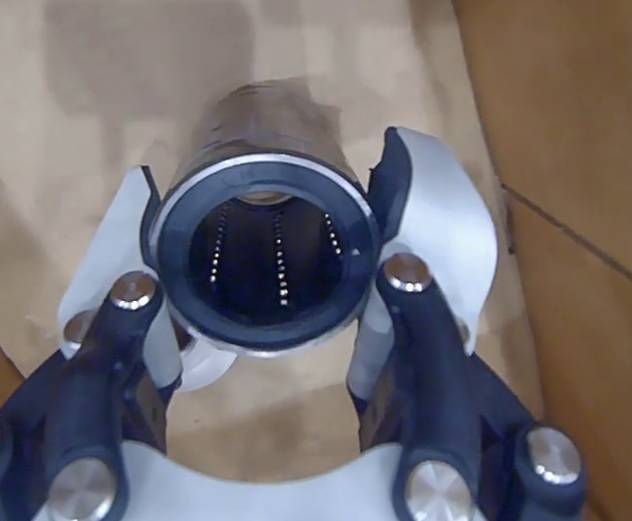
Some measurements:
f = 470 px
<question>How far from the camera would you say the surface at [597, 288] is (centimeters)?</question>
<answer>15.2</answer>
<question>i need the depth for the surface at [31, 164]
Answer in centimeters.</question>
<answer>16.0</answer>
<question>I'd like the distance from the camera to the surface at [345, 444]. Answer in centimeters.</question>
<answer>25.0</answer>
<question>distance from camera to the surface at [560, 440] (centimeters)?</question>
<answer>7.8</answer>
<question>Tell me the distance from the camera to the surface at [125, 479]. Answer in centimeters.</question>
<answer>6.3</answer>
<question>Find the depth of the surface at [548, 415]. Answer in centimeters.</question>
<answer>25.2</answer>
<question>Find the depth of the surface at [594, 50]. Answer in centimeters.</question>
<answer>9.9</answer>
